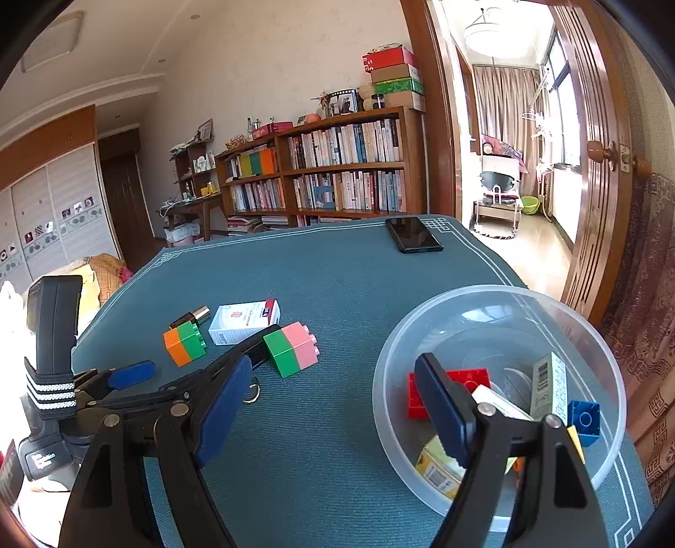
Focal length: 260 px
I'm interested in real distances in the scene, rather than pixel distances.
What distance is there between pixel <202, 100> and pixel <327, 259>? -> 266 centimeters
From where this photo was taken, how far away is pixel <298, 130>? -> 125 centimeters from the camera.
How far from the camera would you say pixel <202, 100> is? -> I'd say 185 centimeters.
